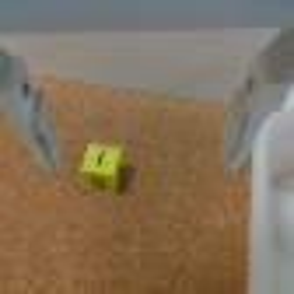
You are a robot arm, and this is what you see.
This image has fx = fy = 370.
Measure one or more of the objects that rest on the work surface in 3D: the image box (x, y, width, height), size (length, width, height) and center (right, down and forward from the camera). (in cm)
1. yellow cube: [80, 144, 42, 48], [6.2, 3.7, 3.6], [-4.3, 1.3, 38.9] cm

